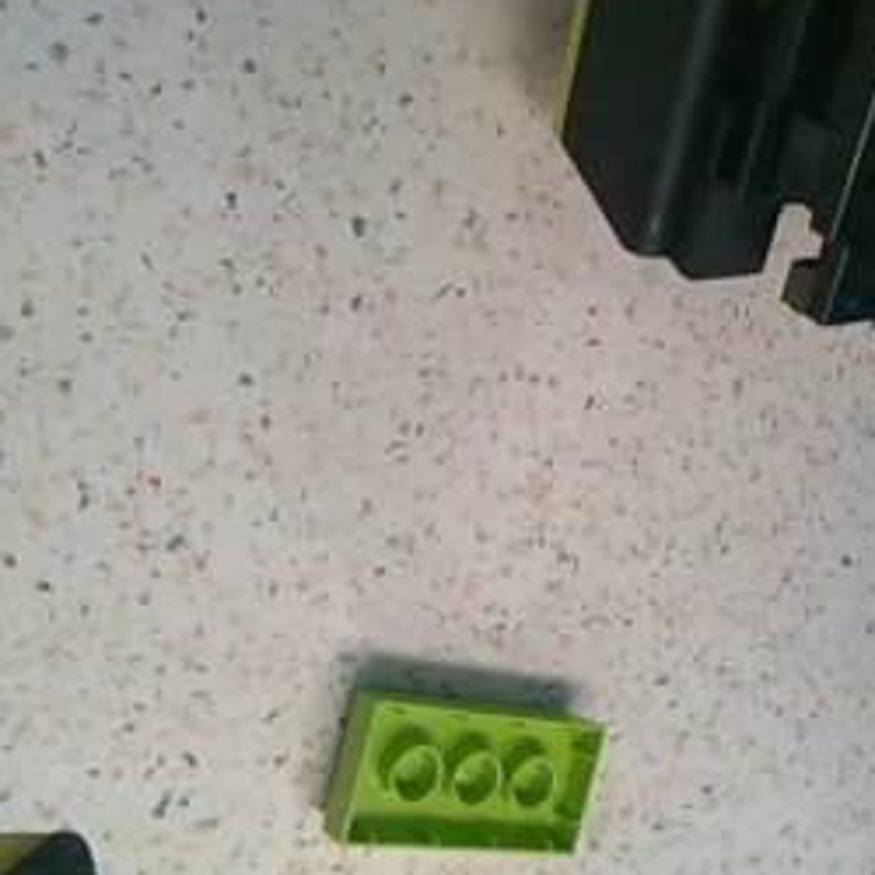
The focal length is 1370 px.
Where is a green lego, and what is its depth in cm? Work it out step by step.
Location: (456, 778)
Edges: (454, 848), (473, 710)
Size in the image = √((473 - 454)² + (848 - 710)²) = 139 px
True size ≈ 3.2 cm
Distance from the camera = focal length · true size / size in the image = 1370 · 3.2 / 139 = 31.5 cm
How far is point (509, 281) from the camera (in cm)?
30.8
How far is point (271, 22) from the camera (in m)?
0.268
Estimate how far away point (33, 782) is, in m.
0.257
